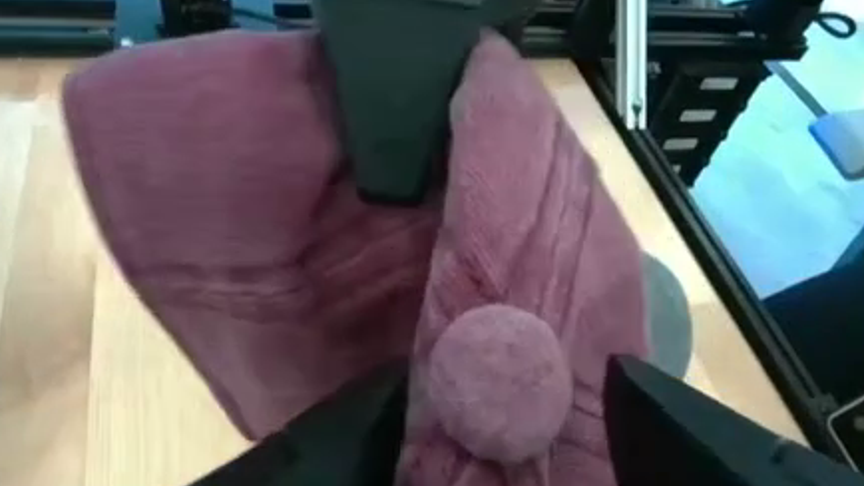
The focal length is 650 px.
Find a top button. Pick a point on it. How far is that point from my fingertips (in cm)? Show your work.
Where the fingertips would meet: at (497, 376), depth ≈ 11.0 cm
Top button: at (490, 373), depth ≈ 9.3 cm
Forward = object depth − fingertip depth = 9.3 − 11.0 = -1.7 cm
Right of the fingertips ≈ -0.3 cm
Down from the fingertips ≈ -0.3 cm
Total distance = √(forward² + right² + down²) = √((-1.7)² + (-0.3)² + (-0.3)²) = 1.8 cm
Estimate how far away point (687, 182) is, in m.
0.811
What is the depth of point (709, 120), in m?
0.739
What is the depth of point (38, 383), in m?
0.343
